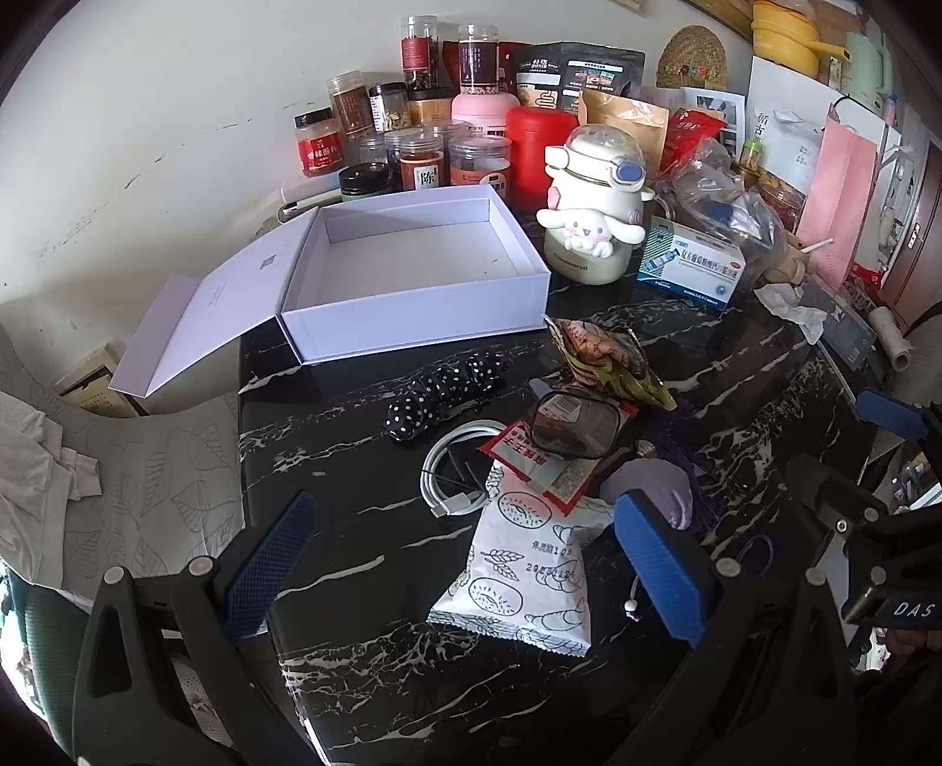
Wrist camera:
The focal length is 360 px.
Which side should I shove the box lid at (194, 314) from, left or right, so it slides out of the frame across the more distant side edge? Format: JSON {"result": "left"}
Does `assert z(the white packet at (521, 583)) <= z(the polka-dot scrunchie)` pass, with z the distance along the camera's optical axis? Format: JSON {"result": "yes"}
With x growing to the right, is centre_x minus the box lid's x less than zero? Format: JSON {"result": "no"}
Suppose the wrist-camera picture is spun 180 degrees. Of the polka-dot scrunchie or the white packet at (521, 583), which ends up closer to the image's top? Format: JSON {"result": "the white packet"}
If the camera fired its flash, would the white packet at (521, 583) catch more of that light than the polka-dot scrunchie? Format: JSON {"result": "yes"}
